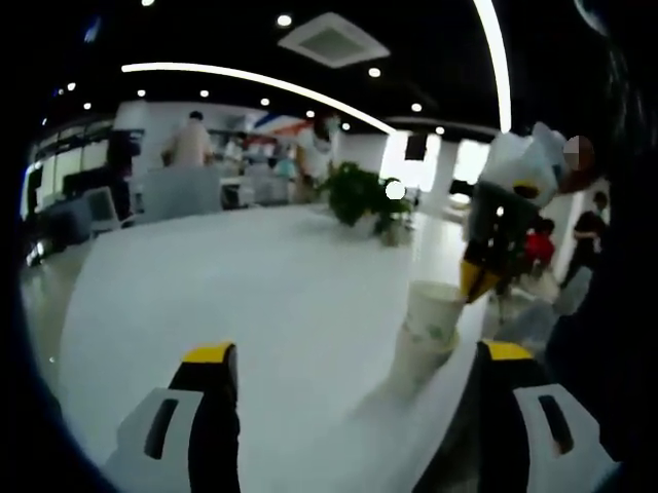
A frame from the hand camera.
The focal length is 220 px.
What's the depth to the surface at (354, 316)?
~0.415 m
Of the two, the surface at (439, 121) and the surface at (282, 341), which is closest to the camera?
The surface at (282, 341)
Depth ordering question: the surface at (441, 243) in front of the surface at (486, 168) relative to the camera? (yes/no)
No
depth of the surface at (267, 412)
~0.197 m
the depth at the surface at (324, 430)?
~0.190 m
